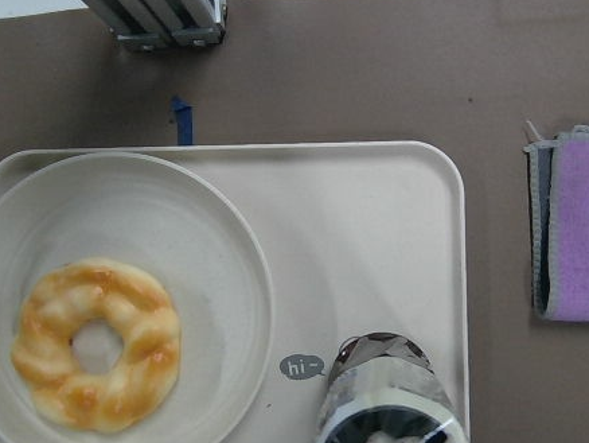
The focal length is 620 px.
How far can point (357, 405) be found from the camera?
23.3 cm

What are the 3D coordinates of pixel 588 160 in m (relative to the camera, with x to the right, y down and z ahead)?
(0.183, -0.038, 0.376)

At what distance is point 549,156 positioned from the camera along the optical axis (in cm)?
38.6

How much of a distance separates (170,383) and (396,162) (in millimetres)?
196

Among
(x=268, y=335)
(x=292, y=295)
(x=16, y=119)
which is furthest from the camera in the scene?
(x=16, y=119)

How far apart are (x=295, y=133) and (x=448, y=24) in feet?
0.399

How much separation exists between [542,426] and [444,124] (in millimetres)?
201

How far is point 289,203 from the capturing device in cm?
40.2

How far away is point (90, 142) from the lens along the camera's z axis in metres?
0.420

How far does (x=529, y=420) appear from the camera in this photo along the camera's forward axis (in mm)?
380

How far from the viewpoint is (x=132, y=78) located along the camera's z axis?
1.375 ft

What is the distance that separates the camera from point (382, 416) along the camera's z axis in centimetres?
22.3

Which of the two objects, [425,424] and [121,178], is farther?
[121,178]

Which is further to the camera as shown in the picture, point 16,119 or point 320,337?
point 16,119

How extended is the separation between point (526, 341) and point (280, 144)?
200 mm

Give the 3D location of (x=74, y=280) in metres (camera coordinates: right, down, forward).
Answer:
(-0.131, 0.036, 0.381)

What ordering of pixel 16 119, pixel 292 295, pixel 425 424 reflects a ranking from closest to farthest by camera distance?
pixel 425 424 → pixel 292 295 → pixel 16 119

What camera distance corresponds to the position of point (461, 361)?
1.258ft

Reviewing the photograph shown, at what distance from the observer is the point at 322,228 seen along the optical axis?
1.308 feet

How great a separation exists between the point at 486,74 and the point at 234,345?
236 mm

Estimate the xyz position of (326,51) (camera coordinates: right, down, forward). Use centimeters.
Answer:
(2.1, -11.0, 40.7)

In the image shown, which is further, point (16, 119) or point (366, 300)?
point (16, 119)

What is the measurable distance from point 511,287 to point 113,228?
25.7cm
